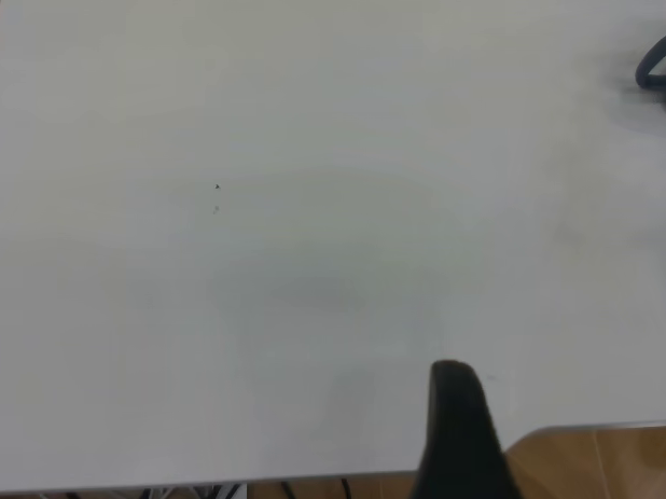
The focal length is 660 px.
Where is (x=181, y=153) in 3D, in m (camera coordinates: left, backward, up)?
(0.132, -0.580, 0.084)

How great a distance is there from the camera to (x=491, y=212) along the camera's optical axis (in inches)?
21.52

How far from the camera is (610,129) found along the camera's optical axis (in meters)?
0.58

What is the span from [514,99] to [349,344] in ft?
0.90

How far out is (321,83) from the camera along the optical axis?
612 mm

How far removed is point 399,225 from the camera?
1.783 ft

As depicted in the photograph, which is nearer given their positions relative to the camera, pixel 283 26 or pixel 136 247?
pixel 136 247

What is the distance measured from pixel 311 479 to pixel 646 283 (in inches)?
11.63

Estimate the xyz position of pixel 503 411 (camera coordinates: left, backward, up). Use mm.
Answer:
(-123, -474, -116)

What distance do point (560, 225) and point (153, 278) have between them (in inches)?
13.04

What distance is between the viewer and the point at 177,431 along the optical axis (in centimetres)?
47.3

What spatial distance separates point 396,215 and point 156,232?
0.20 meters

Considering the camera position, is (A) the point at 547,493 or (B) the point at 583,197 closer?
(B) the point at 583,197

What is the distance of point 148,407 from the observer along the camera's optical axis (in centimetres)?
48.1

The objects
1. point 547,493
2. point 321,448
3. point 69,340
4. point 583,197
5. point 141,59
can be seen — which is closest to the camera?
point 321,448

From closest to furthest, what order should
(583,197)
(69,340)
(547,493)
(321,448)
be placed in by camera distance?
1. (321,448)
2. (69,340)
3. (583,197)
4. (547,493)

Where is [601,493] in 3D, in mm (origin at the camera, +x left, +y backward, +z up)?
(-497, -1224, -452)

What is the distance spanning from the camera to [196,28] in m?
0.65

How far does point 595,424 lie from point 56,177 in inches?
18.59

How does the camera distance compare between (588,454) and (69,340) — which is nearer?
(69,340)

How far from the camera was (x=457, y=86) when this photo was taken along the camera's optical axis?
60.6cm

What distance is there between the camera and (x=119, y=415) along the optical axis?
0.48m

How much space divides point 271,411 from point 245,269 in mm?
116
